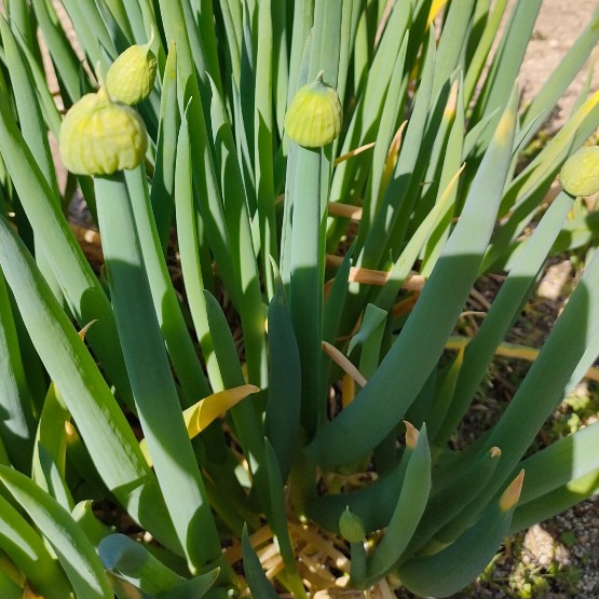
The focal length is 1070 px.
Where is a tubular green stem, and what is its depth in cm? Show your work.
Position in the image: (153, 375)
Endpoints: (101, 177), (202, 566)
Size in the image = √((202 - 101)² + (566 - 177)²) = 402 px
Actual size ≈ 22.4 cm
Depth = focal length × actual size / size in the image = 1070 × 22.4 / 402 = 59.6 cm
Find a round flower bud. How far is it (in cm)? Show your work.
Position in the image: (101, 136)
Endpoints: (60, 132), (146, 140)
Size in the image = √((146 - 60)² + (140 - 132)²) = 86 px
Actual size ≈ 4.3 cm
Depth = focal length × actual size / size in the image = 1070 × 4.3 / 86 = 53.5 cm
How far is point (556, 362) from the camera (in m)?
0.624
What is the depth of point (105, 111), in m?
0.541
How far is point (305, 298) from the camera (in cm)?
66.6
